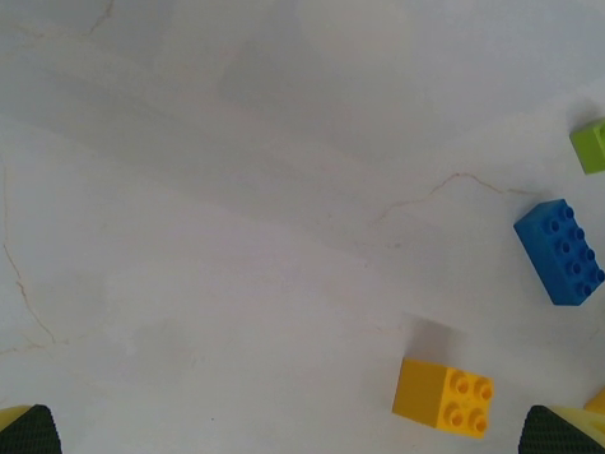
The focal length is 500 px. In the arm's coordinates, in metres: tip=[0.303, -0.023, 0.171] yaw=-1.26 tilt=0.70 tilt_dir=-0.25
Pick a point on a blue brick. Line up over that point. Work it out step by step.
Blue brick: at (553, 239)
Where the gripper would land: (155, 358)
Error right in the picture: about 0.241 m
Error up in the picture: about 0.063 m
Picture right, in the arm's axes = (cos(yaw), sin(yaw)) = (cos(-1.26), sin(-1.26)) = (0.306, -0.952)
Picture up, in the arm's axes = (-sin(yaw), cos(yaw)) = (0.952, 0.306)
Move = error right * picture right + error up * picture up = 0.241 * (0.306, -0.952) + 0.063 * (0.952, 0.306) = (0.134, -0.210) m
Target = tip + move = (0.303, -0.023) + (0.134, -0.210) = (0.437, -0.233) m
Distance to move = sqrt(0.134^2 + (-0.210)^2) = 0.249 m
Lined up before moving (within 0.02 m)? 0.249 >= 0.02, so no
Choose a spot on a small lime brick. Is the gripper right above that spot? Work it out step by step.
Small lime brick: at (604, 143)
Where the gripper would land: (155, 358)
Error right in the picture: about 0.296 m
Error up in the picture: about 0.132 m
Picture right, in the arm's axes = (cos(yaw), sin(yaw)) = (cos(-1.26), sin(-1.26)) = (0.306, -0.952)
Picture up, in the arm's axes = (-sin(yaw), cos(yaw)) = (0.952, 0.306)
Move = error right * picture right + error up * picture up = 0.296 * (0.306, -0.952) + 0.132 * (0.952, 0.306) = (0.216, -0.241) m
Target = tip + move = (0.303, -0.023) + (0.216, -0.241) = (0.519, -0.264) m
Distance to move = sqrt(0.216^2 + (-0.241)^2) = 0.324 m
Lined up (within 0.02 m)? 0.324 >= 0.02, so no
